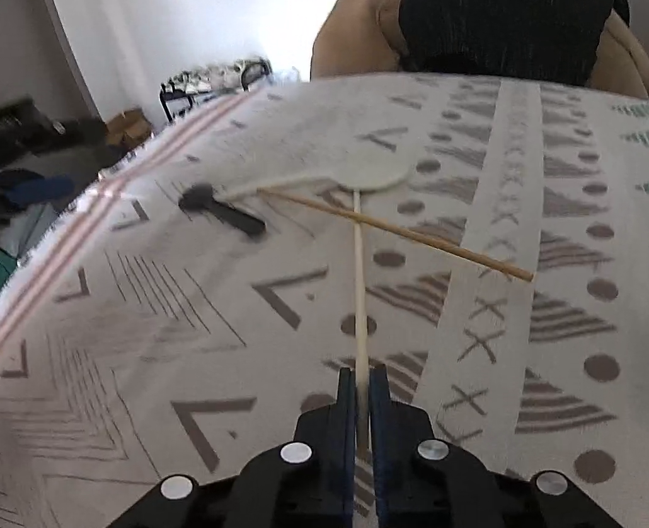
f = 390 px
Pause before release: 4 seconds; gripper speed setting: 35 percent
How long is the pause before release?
4 seconds
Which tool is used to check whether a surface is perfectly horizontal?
A spirit level
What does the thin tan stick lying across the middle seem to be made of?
Wood or bamboo
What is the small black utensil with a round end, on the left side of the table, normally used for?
It looks like a small spoon or scoop, normally used for scooping or measuring small amounts.
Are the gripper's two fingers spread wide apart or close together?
Close together
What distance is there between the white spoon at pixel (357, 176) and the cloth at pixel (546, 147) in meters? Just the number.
0.156
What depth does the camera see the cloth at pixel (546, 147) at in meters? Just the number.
0.264
